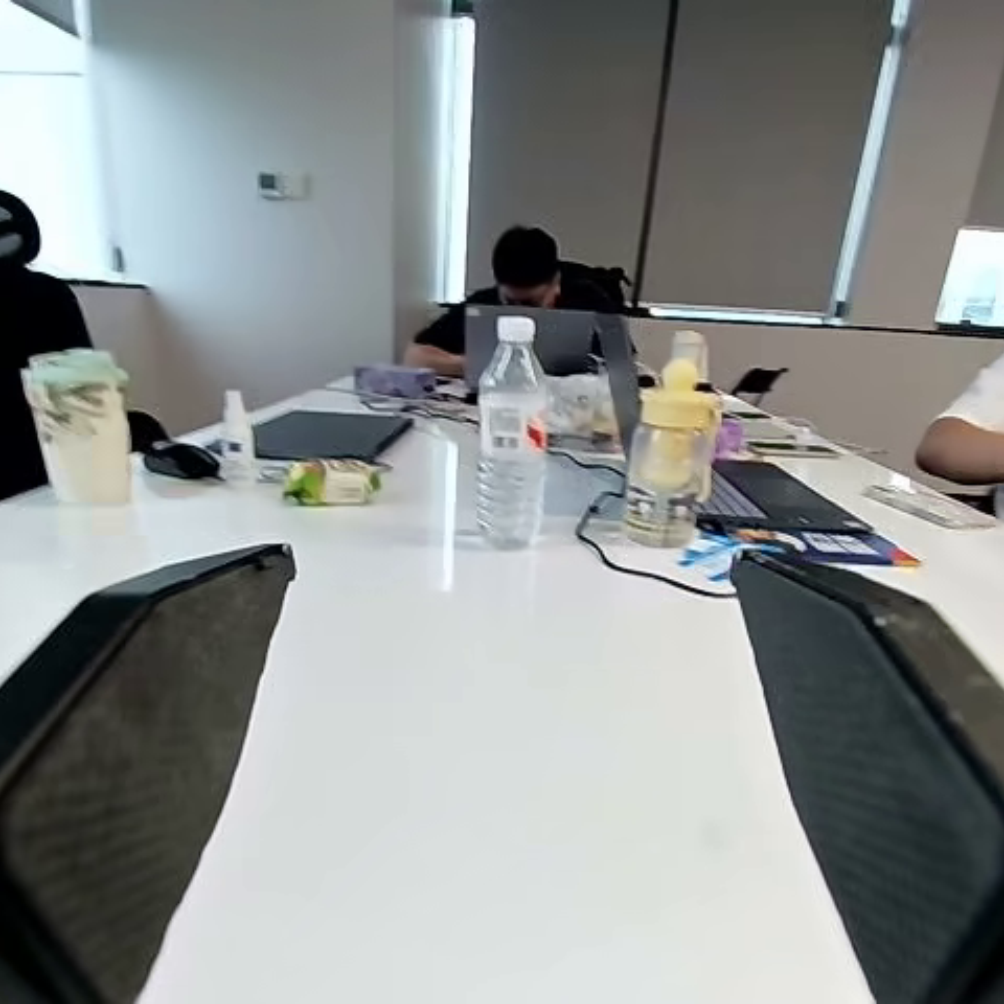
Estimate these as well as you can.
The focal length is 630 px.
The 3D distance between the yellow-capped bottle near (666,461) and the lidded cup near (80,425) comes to 605 mm.
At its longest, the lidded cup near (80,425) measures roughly 162 mm.
